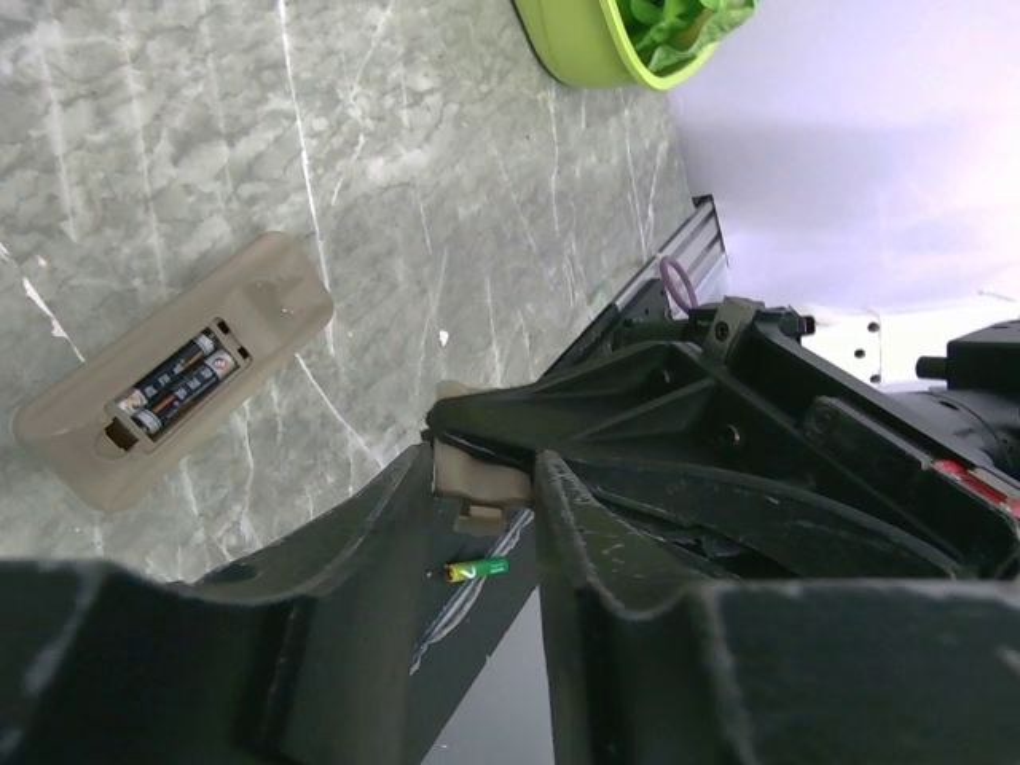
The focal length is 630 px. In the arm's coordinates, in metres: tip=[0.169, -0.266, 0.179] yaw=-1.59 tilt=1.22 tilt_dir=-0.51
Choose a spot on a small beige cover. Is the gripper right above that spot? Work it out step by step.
Small beige cover: pixel (474, 477)
Where the gripper would land: (450, 459)
Gap right in the picture ≈ 0.005 m
Gap up in the picture ≈ -0.005 m
Picture right, in the arm's axes = (cos(yaw), sin(yaw)) = (cos(-1.59), sin(-1.59)) = (-0.019, -1.000)
Picture up, in the arm's axes = (-sin(yaw), cos(yaw)) = (1.000, -0.019)
Move = gap right * picture right + gap up * picture up = 0.005 * (-0.019, -1.000) + (-0.005) * (1.000, -0.019) = (-0.005, -0.005) m
New position = tip + move = (0.169, -0.266) + (-0.005, -0.005) = (0.164, -0.271) m
Length of the move = sqrt((-0.005)^2 + (-0.005)^2) = 0.007 m
Lined up (within 0.02 m)? 0.007 < 0.02, so yes
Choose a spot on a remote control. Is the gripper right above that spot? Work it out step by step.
Remote control: pixel (255, 309)
Where the gripper would land: (450, 459)
Gap right in the picture ≈ 0.022 m (as if seen from straight overhead; perspective puts the point's pixel left of the landing spot)
Gap up in the picture ≈ 0.058 m
Picture right, in the arm's axes = (cos(yaw), sin(yaw)) = (cos(-1.59), sin(-1.59)) = (-0.019, -1.000)
Picture up, in the arm's axes = (-sin(yaw), cos(yaw)) = (1.000, -0.019)
Move = gap right * picture right + gap up * picture up = 0.022 * (-0.019, -1.000) + 0.058 * (1.000, -0.019) = (0.058, -0.023) m
New position = tip + move = (0.169, -0.266) + (0.058, -0.023) = (0.227, -0.289) m
Length of the move = sqrt(0.058^2 + (-0.023)^2) = 0.062 m
Lined up (within 0.02 m)? 0.062 >= 0.02, so no
